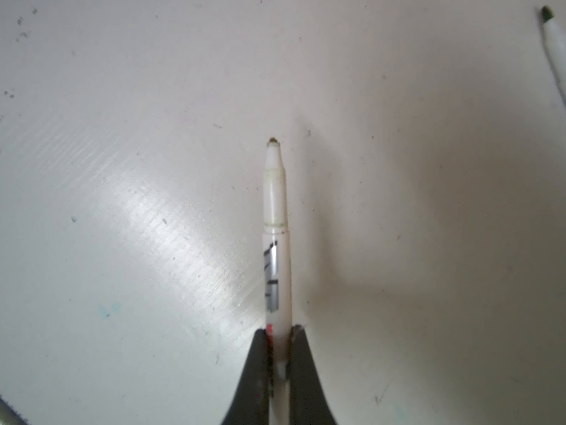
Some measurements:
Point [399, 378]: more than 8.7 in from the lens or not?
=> no
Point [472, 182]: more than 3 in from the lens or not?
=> yes
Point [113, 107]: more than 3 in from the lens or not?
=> yes
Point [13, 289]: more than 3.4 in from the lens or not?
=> yes
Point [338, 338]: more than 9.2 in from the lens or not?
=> no
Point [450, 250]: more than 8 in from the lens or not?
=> no
